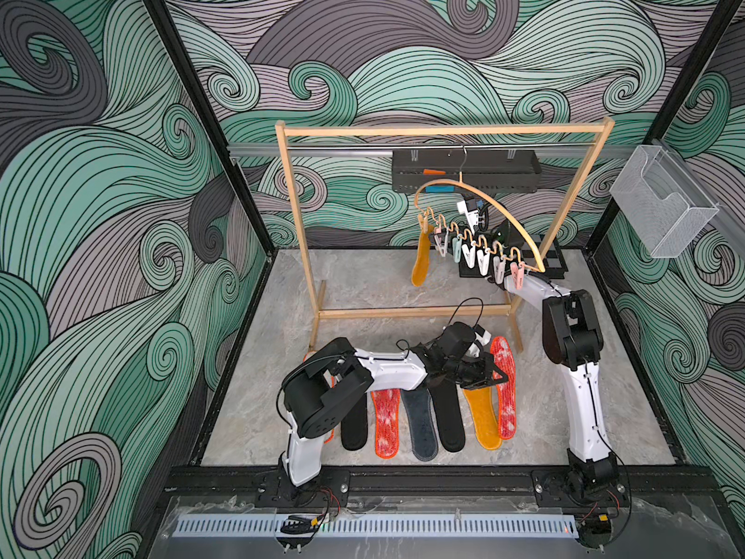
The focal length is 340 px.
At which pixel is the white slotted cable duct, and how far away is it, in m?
(550, 523), 0.713 m
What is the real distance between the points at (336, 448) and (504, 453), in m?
0.398
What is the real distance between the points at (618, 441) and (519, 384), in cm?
25.4
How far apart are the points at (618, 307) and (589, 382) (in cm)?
60.9
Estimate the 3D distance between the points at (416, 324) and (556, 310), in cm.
48.6
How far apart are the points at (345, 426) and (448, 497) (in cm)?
28.4
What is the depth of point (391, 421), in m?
0.841
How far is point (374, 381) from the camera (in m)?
0.499
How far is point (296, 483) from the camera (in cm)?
61.2
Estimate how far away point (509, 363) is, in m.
0.843
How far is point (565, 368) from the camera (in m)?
0.629
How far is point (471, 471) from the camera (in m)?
0.781
